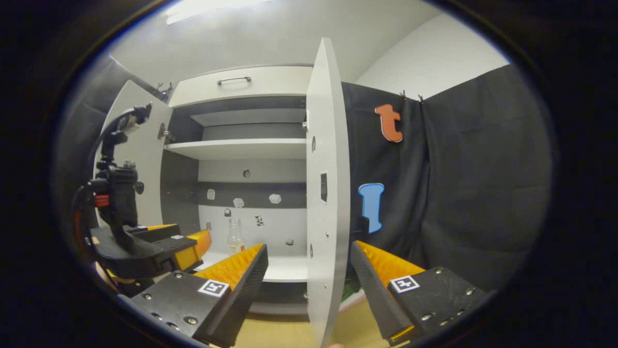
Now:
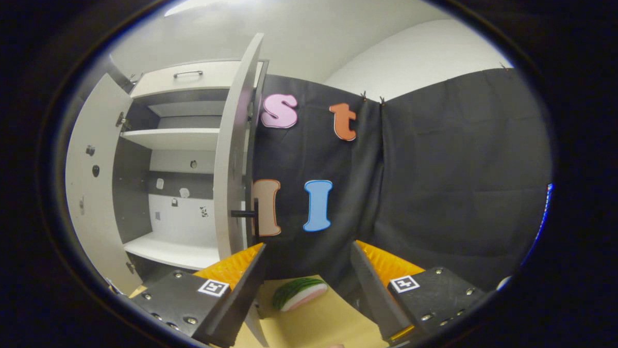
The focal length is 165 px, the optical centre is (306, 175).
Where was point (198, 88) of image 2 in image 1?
[248, 95]
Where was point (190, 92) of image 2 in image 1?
[238, 100]
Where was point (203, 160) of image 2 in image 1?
[256, 169]
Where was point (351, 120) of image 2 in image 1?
[396, 121]
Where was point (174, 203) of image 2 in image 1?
[228, 213]
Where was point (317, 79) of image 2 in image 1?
[351, 80]
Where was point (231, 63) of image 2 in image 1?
[280, 68]
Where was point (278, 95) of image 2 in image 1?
hidden
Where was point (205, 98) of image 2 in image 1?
[255, 106]
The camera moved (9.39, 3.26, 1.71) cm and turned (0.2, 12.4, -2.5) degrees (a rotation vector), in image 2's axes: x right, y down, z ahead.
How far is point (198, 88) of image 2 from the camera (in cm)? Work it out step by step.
Match in image 1: (248, 95)
Lens distortion: too large to triangulate
Depth ~ 38.0 cm
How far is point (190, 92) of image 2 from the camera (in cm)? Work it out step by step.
Match in image 1: (238, 100)
Lens distortion: too large to triangulate
Depth ~ 38.6 cm
